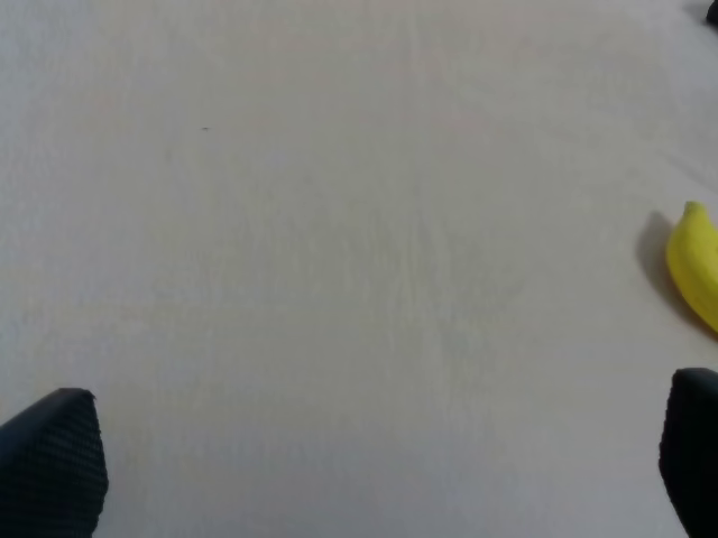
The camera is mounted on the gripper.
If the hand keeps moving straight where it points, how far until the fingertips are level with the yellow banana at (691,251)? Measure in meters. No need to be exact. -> 0.25 meters
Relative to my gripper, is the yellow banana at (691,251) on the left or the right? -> Right
